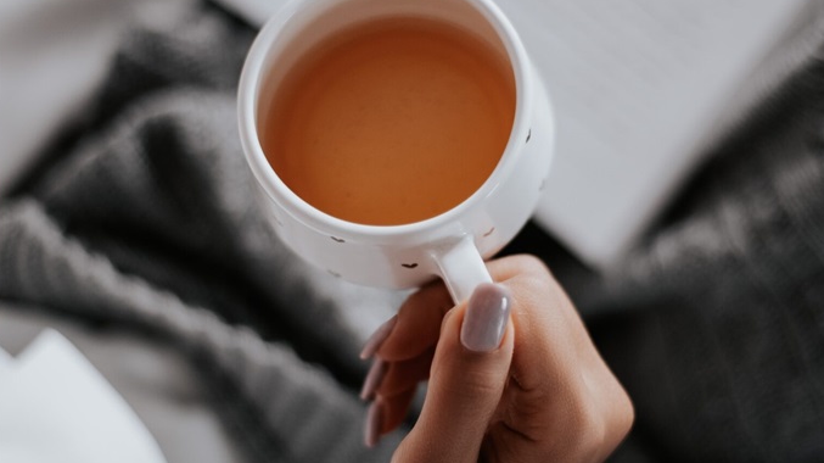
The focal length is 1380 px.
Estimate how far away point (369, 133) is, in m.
0.421
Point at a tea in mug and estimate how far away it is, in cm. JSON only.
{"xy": [391, 118], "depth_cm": 42.2}
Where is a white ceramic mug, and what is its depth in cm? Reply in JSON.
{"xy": [424, 236], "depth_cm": 37.6}
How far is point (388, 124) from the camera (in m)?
0.421
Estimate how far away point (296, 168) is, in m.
0.420
